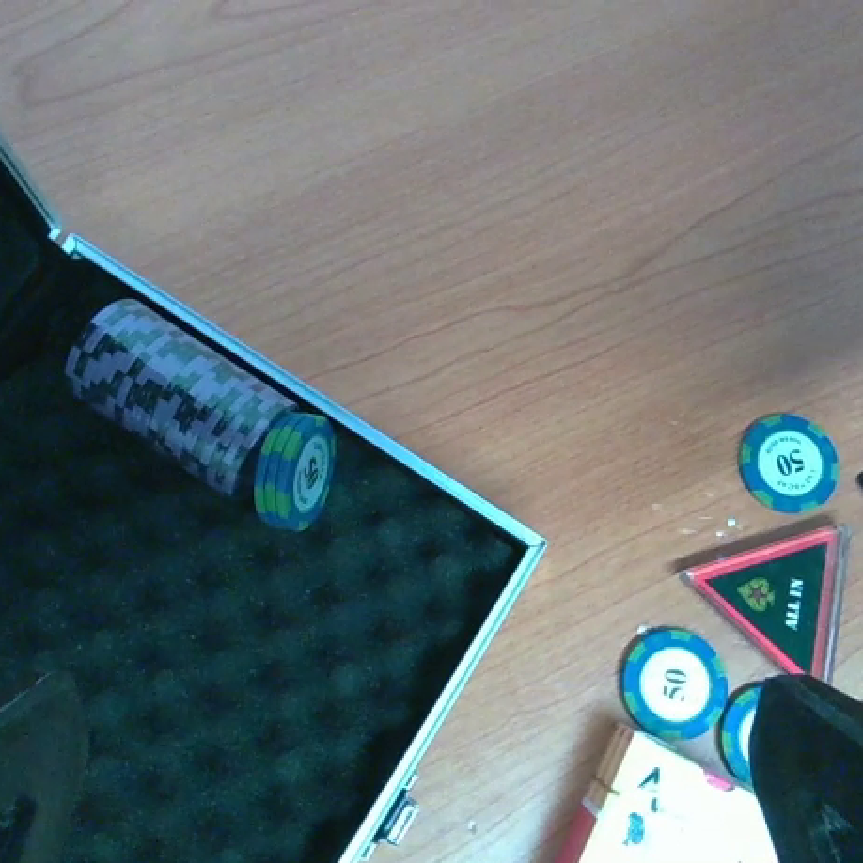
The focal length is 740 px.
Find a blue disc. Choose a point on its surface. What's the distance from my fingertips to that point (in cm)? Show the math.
Where the fingertips would meet: at (417, 719), depth ≈ 9.5 cm
Blue disc: at (788, 461), depth ≈ 29.0 cm
Ahead = object depth - fingertip depth = 29.0 - 9.5 = 19.5 cm
Right of the fingertips ≈ 14.9 cm
Down from the fingertips ≈ -3.2 cm
Total distance = √(ahead² + right² + down²) = √(19.5² + 14.9² + (-3.2)²) = 24.7 cm
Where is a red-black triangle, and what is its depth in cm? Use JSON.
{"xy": [777, 591], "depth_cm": 27.8}
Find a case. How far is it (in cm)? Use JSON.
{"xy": [271, 675], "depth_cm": 25.2}
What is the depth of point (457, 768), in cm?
26.4
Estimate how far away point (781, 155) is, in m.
0.32
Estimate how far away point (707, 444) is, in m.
0.29
